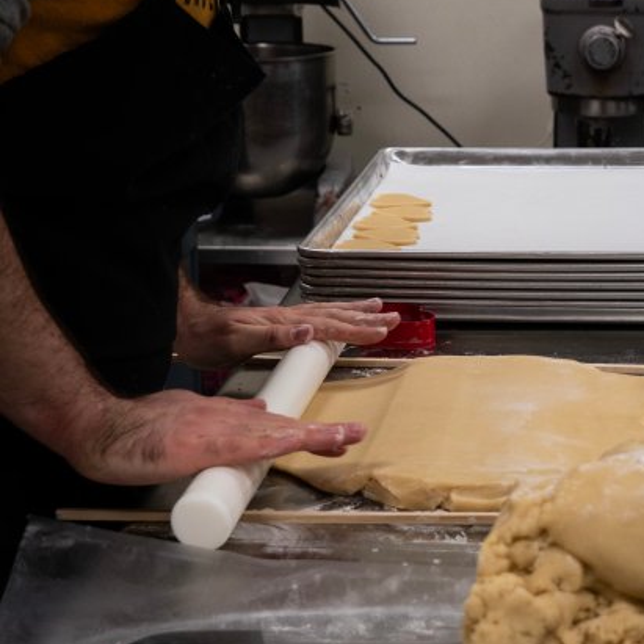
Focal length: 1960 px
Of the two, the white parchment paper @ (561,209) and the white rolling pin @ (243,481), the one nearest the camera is the white rolling pin.
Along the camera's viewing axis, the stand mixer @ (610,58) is 362.1 centimeters out.
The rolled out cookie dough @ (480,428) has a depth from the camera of 227.2 centimeters.
